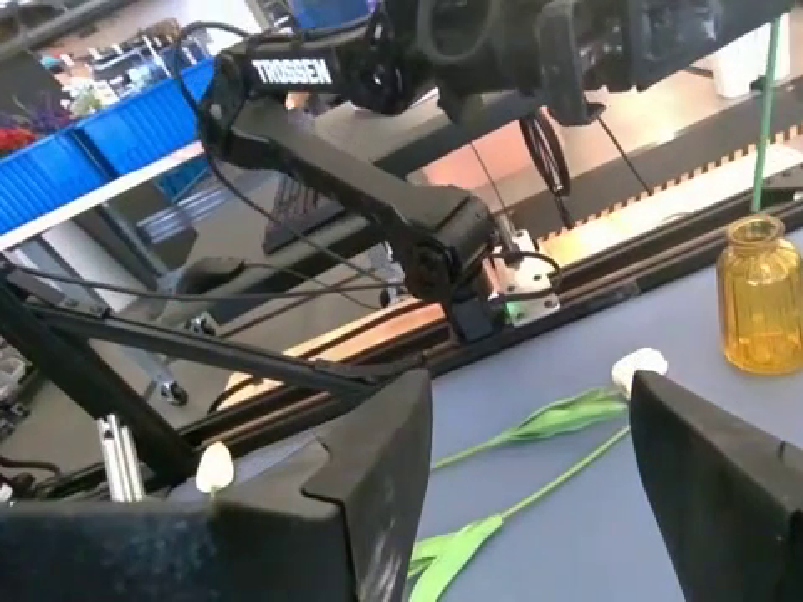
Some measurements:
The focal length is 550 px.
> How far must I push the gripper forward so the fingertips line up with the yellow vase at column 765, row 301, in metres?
Looks like 0.247 m.
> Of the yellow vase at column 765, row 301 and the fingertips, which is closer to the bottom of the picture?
The fingertips are closer to the bottom edge than the yellow vase at column 765, row 301.
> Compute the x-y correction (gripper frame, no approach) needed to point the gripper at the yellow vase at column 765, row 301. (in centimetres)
Go 17.8 cm right and 7.0 cm down.
